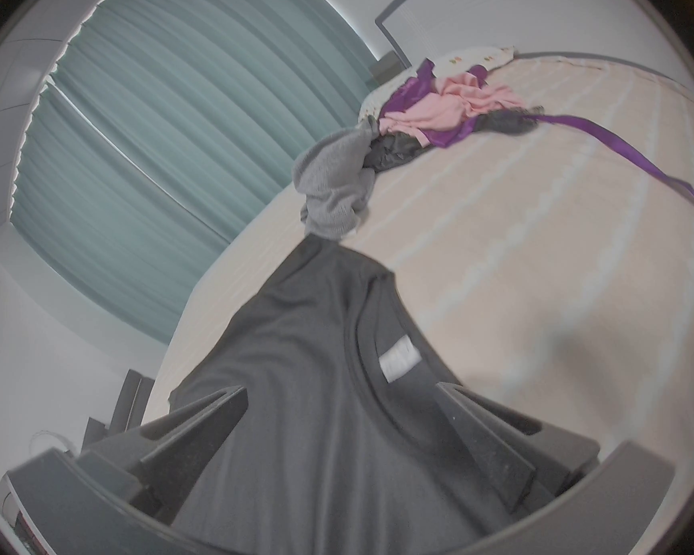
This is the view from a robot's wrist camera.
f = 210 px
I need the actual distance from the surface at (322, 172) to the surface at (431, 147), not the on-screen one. 0.206 meters.
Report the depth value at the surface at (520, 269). 0.134 meters.
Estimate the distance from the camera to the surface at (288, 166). 1.317 meters.
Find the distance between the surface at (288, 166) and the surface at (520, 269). 1.510 meters.
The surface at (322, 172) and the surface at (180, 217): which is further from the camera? The surface at (180, 217).
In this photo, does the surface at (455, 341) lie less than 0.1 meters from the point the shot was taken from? Nope.
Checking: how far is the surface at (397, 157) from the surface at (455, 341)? 0.352 meters.
